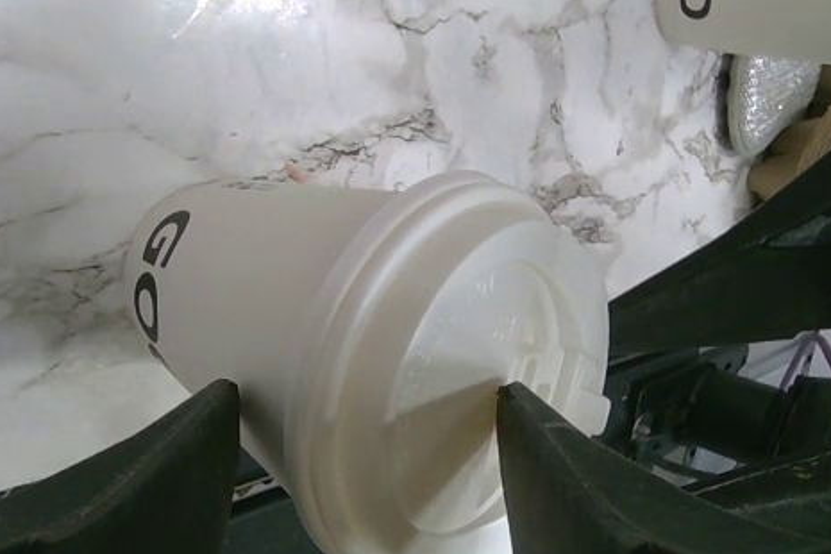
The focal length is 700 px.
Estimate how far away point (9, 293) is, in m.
0.190
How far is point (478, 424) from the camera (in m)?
0.144
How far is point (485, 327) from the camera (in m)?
0.139
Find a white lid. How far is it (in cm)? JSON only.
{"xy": [458, 297], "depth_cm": 13.0}
